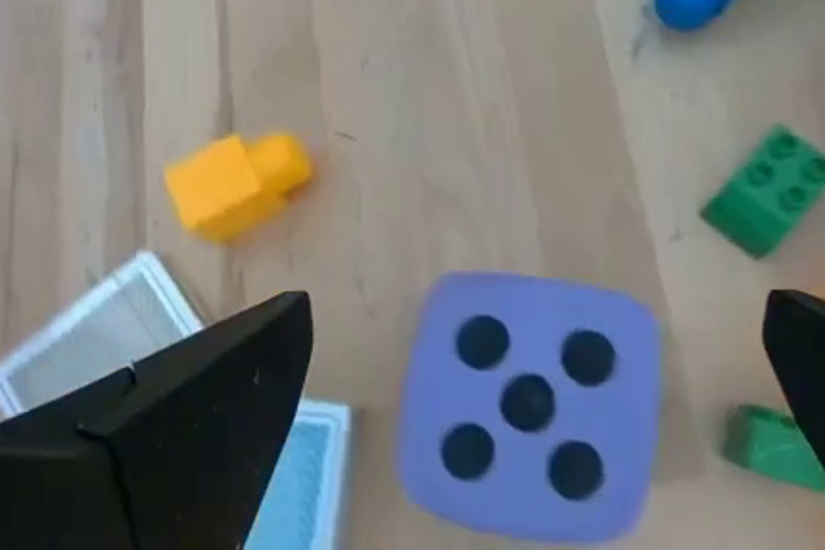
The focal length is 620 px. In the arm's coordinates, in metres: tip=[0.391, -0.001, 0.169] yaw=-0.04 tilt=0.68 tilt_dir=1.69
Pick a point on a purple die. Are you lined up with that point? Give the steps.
Purple die: pixel (526, 435)
Spot straight below the gripper: (546, 355)
Error right in the image ≈ -0.007 m
Error up in the image ≈ -0.024 m
Image right, in the arm's axes = (cos(yaw), sin(yaw)) = (cos(-0.04), sin(-0.04)) = (0.999, -0.040)
Image up, in the arm's axes = (-sin(yaw), cos(yaw)) = (0.040, 0.999)
Move = error right × image right + error up × image up = -0.007 × (0.999, -0.040) + (-0.024) × (0.040, 0.999) = (-0.008, -0.024) m
Goal = tip + move = (0.391, -0.001) + (-0.008, -0.024) = (0.383, -0.025) m
Distance to move = √((-0.008)² + (-0.024)²) = 0.025 m
Lined up (within 0.02 m)? 0.025 ≥ 0.02, so no
